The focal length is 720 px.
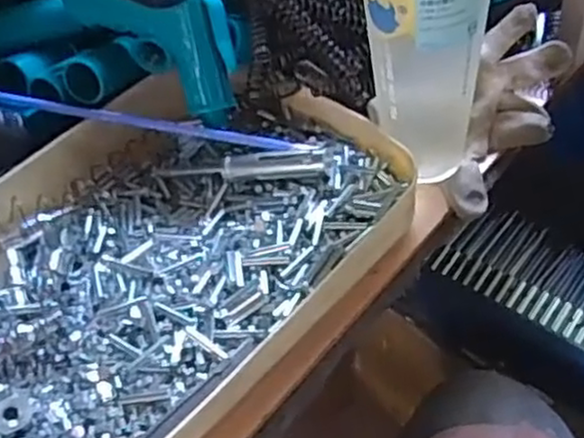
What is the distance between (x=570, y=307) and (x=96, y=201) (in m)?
0.445

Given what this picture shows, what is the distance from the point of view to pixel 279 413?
0.415 metres

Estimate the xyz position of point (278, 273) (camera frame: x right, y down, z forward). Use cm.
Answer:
(-0.7, 3.2, 42.3)

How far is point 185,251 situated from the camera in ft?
1.522

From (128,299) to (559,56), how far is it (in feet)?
1.069

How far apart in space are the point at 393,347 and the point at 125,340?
496 mm

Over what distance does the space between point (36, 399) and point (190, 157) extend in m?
0.208

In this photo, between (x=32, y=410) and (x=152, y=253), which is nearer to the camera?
(x=32, y=410)

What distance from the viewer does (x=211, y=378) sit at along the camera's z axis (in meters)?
0.377

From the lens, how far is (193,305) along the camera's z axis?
0.410 metres

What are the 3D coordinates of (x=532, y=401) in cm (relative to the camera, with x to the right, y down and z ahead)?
(19.1, 14.5, 54.4)

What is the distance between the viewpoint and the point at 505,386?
0.549 meters

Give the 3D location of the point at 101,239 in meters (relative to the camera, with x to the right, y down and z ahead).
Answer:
(-0.123, 0.015, 0.494)

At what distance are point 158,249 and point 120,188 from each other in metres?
0.073

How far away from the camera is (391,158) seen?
463mm

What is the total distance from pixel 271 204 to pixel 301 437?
0.497 meters

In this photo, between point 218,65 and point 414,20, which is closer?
point 414,20

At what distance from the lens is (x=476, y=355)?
758 mm

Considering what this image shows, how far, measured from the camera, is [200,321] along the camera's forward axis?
403mm

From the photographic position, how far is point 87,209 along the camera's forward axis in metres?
0.508
